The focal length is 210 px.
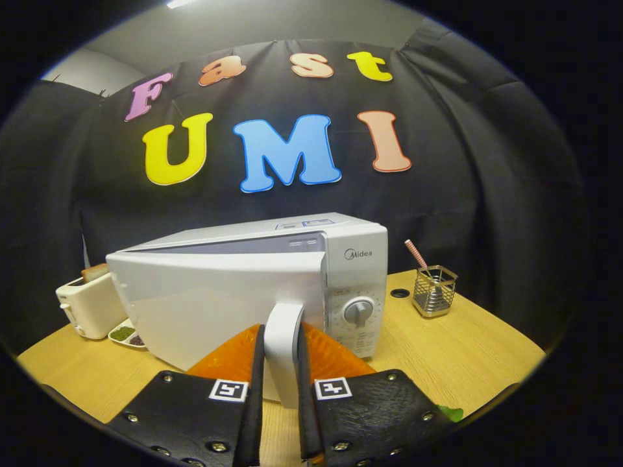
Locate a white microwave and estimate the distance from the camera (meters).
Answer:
(360, 259), 0.244 meters

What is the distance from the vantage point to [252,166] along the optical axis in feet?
2.151

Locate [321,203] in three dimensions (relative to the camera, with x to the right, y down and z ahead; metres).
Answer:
(0.034, -0.110, 0.686)

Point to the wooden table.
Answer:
(483,350)

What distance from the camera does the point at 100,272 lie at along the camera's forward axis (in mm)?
342

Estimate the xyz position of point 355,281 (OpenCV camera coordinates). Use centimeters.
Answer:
(5.6, 6.7, 25.0)

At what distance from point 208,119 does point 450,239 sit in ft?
3.343

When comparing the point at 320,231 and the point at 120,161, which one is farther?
the point at 120,161

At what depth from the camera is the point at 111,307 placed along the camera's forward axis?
339mm

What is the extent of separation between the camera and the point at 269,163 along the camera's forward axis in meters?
0.658

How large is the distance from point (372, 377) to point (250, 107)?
86.0 centimetres

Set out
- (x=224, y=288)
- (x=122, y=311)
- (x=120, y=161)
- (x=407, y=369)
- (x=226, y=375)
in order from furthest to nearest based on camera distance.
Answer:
(x=120, y=161) > (x=122, y=311) > (x=407, y=369) > (x=224, y=288) > (x=226, y=375)

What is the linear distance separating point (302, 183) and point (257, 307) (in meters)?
0.584

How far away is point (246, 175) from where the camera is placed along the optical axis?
66.1cm

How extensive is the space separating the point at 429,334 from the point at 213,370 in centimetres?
40.0

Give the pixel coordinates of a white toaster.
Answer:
[87, 301]

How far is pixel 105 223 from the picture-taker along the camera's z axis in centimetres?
59.4

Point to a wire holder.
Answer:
(435, 290)

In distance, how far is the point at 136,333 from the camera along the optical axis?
1.068 feet

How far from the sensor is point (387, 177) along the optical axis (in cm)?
68.1

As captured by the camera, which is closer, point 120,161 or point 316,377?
point 316,377
